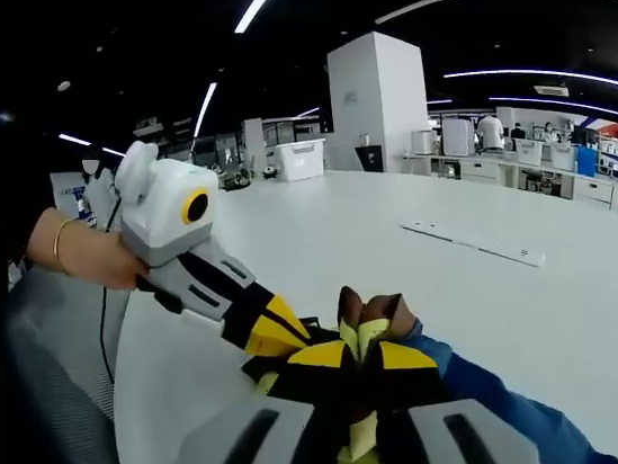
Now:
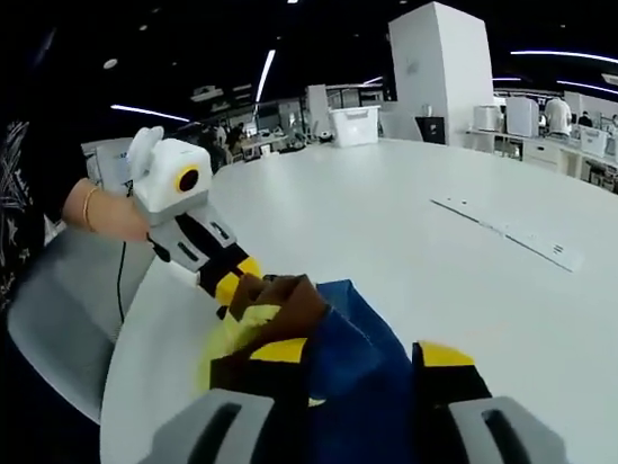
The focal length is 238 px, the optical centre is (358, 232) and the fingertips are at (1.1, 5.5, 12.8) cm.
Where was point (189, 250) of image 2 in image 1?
[205, 294]
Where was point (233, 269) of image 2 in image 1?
[263, 311]
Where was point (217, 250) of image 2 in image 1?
[238, 292]
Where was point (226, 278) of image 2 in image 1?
[259, 323]
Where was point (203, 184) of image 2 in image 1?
[210, 213]
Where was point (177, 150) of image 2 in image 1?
[184, 169]
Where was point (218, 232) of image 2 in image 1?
[233, 271]
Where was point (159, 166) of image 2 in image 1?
[162, 188]
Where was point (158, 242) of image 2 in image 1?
[161, 287]
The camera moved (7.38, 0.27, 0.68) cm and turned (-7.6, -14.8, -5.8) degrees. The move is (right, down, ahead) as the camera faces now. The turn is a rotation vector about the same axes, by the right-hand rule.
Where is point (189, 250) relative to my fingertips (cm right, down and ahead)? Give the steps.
Match in image 1: (205, 294)
Lens distortion: too large to triangulate
Depth ≈ 17.5 cm
Right of the camera ≈ -15.2 cm
Down from the camera ≈ 1.7 cm
From the fingertips = (right, down, depth) − fingertips = (-15.2, 1.7, 17.5) − (1.1, 5.5, 12.8) = (-16.3, -3.8, 4.7) cm
Between the fingers? no
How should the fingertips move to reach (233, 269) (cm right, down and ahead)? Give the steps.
Match in image 1: (263, 311)
Lens distortion: large, but it has little effect on this depth
Without the rotation = (263, 311) rotated by (7.6, 14.8, 5.8) degrees = (326, 267)
Disparity in x = 326 − 233 = 93 px
Pixels from centre = 326 − 358 = -32 px
Depth = (focal length × move right − pixels from centre × move ahead) / disparity = (238 × 7.38 − (-32) × 0.68) / 93 = (1756.44 − (-21.76)) / 93 = 1778.2 / 93 = 19.1 cm
Right of the camera ≈ -11.2 cm
Down from the camera ≈ 3.4 cm
From the fingertips = (right, down, depth) − fingertips = (-11.2, 3.4, 19.1) − (1.1, 5.5, 12.8) = (-12.3, -2.1, 6.3) cm
Between the fingers? no
